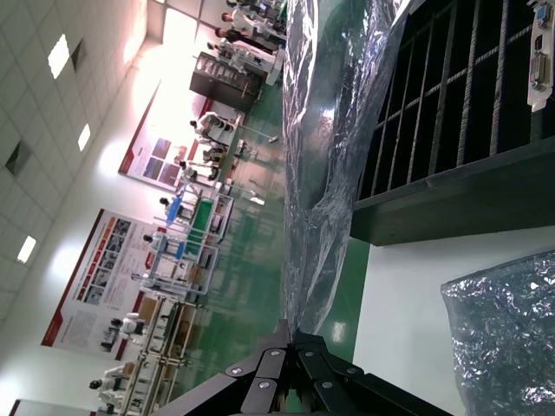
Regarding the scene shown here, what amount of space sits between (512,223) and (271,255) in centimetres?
333.7

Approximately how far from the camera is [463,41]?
1.457ft

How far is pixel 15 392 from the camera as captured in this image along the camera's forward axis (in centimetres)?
556.3

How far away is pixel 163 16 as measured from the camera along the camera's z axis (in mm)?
7176

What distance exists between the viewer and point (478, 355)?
1.231 feet

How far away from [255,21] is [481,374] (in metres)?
6.43

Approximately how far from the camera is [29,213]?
213.87 inches

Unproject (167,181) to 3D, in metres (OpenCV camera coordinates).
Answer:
(-2.217, -0.513, 7.029)

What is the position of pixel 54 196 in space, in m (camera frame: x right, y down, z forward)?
(-3.969, -0.182, 6.058)

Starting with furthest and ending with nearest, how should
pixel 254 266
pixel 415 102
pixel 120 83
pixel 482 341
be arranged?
pixel 120 83 > pixel 254 266 > pixel 415 102 > pixel 482 341

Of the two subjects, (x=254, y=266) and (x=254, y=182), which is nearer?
(x=254, y=266)

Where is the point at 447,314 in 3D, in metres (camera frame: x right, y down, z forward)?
(0.221, 0.138, 0.432)

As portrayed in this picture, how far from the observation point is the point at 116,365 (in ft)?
20.23

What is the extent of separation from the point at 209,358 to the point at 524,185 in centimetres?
493.3

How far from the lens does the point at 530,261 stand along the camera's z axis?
36.4 centimetres

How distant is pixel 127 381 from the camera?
228.39 inches

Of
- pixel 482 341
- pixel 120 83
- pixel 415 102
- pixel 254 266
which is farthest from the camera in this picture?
pixel 120 83

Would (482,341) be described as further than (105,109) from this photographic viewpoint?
No

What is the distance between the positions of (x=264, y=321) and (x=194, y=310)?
3319 mm

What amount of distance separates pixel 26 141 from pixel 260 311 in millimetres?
4106

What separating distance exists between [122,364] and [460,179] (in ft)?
23.70

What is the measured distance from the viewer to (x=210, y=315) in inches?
215.18
